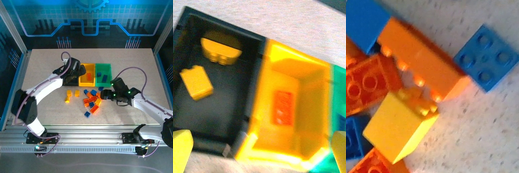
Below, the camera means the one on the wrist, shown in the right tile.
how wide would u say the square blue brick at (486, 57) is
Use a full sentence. Edge to edge, the square blue brick at (486, 57) spans 3.1 centimeters.
